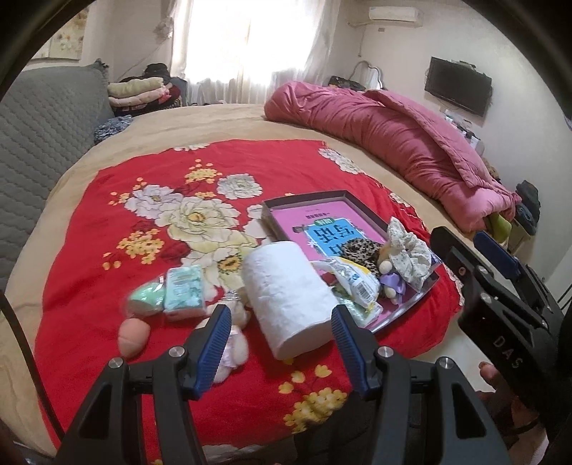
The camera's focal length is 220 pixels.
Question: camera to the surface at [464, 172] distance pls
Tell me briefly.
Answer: Somewhere near 48.4 cm.

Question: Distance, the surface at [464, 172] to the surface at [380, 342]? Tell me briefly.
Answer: Approximately 61.6 cm.

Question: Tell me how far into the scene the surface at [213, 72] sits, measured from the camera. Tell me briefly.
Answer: Maybe 189.1 cm.

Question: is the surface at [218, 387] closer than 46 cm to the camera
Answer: Yes

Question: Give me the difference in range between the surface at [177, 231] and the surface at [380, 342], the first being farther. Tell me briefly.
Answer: Something like 10.4 cm.

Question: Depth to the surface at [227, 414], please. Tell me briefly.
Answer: Roughly 18.6 cm from the viewpoint.

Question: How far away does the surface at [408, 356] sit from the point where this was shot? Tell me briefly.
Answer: The surface at [408, 356] sits about 28.7 cm away.

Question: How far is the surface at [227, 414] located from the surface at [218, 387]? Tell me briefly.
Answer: About 3.4 cm.

